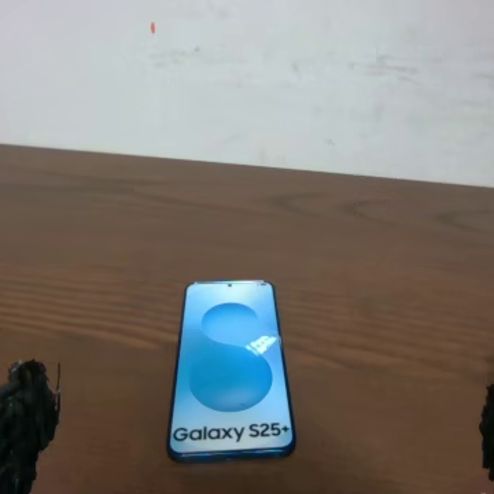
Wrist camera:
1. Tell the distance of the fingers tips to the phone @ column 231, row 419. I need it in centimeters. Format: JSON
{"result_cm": 19.0}
